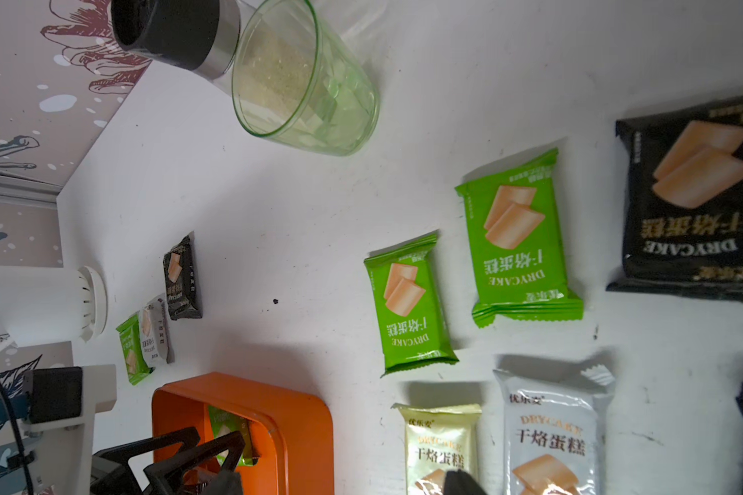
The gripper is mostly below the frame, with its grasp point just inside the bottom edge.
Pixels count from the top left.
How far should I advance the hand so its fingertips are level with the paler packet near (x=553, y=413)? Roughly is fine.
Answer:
about 7 cm
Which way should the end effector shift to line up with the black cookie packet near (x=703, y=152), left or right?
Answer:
right
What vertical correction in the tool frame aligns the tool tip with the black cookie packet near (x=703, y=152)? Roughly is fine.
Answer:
8 cm up
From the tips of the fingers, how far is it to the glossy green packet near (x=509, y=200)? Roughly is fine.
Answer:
about 16 cm
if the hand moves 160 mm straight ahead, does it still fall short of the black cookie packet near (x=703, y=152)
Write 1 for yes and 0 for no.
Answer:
0
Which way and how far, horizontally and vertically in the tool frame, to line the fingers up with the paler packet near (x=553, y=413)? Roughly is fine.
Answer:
11 cm right and 4 cm down
